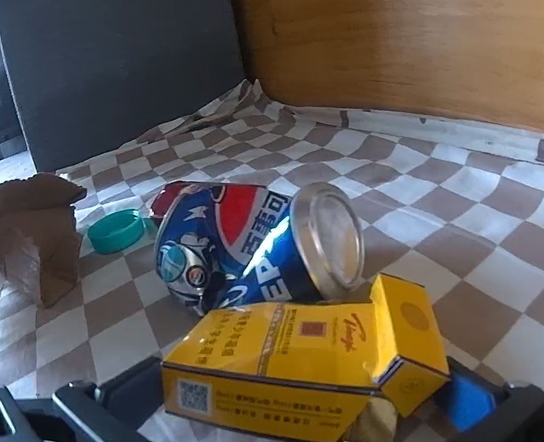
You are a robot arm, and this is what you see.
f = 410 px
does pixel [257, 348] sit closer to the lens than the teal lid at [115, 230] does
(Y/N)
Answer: Y
